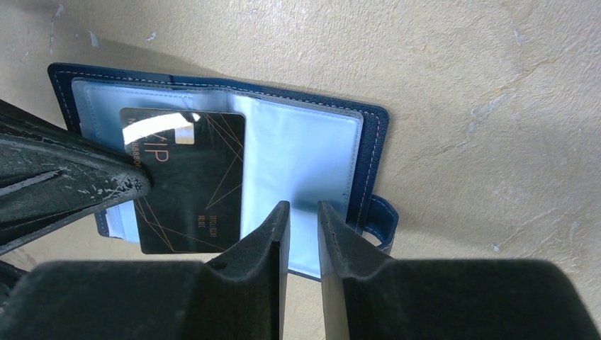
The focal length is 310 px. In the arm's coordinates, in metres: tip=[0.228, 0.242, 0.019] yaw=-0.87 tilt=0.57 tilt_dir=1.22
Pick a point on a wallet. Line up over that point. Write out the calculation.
Wallet: at (314, 134)
Where the gripper would land: (305, 202)
Error right in the image ≈ 0.005 m
Error up in the image ≈ 0.035 m
Image right, in the arm's axes = (cos(yaw), sin(yaw)) = (cos(-0.87), sin(-0.87)) = (0.645, -0.764)
Image up, in the arm's axes = (-sin(yaw), cos(yaw)) = (0.764, 0.645)
Move = error right × image right + error up × image up = 0.005 × (0.645, -0.764) + 0.035 × (0.764, 0.645) = (0.030, 0.019) m
New position = tip + move = (0.228, 0.242) + (0.030, 0.019) = (0.258, 0.261) m
Length of the move = √(0.030² + 0.019²) = 0.036 m
Lined up to begin with (within 0.02 m)? 0.036 ≥ 0.02, so no
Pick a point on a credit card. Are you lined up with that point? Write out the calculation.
Credit card: at (184, 144)
Where the gripper would land: (305, 202)
Error right in the image ≈ -0.055 m
Error up in the image ≈ 0.029 m
Image right, in the arm's axes = (cos(yaw), sin(yaw)) = (cos(-0.87), sin(-0.87)) = (0.645, -0.764)
Image up, in the arm's axes = (-sin(yaw), cos(yaw)) = (0.764, 0.645)
Move = error right × image right + error up × image up = -0.055 × (0.645, -0.764) + 0.029 × (0.764, 0.645) = (-0.013, 0.061) m
New position = tip + move = (0.228, 0.242) + (-0.013, 0.061) = (0.215, 0.303) m
Length of the move = √((-0.013)² + 0.061²) = 0.062 m
Lined up (within 0.02 m)? 0.062 ≥ 0.02, so no
